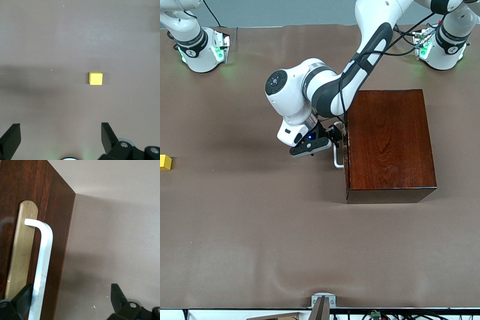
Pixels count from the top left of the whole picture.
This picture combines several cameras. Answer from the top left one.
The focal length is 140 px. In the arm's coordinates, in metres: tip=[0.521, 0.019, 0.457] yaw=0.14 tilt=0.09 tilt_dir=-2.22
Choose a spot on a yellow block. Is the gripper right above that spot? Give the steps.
Yellow block: at (96, 79)
Going straight down, the gripper lands at: (72, 70)
Offset right in the picture ~ 0.097 m
Offset up in the picture ~ -0.029 m
Picture right, in the arm's axes = (cos(yaw), sin(yaw)) = (cos(0.14), sin(0.14)) = (0.990, 0.140)
Picture up, in the arm's axes = (-sin(yaw), cos(yaw)) = (-0.140, 0.990)
Move = offset right * picture right + offset up * picture up = 0.097 * (0.990, 0.140) + (-0.029) * (-0.140, 0.990) = (0.100, -0.015) m
New position = tip + move = (0.521, 0.019) + (0.100, -0.015) = (0.621, 0.004) m
Distance to move = sqrt(0.100**2 + (-0.015)**2) = 0.101 m
Lined up (within 0.02 m)? 0.101 >= 0.02, so no
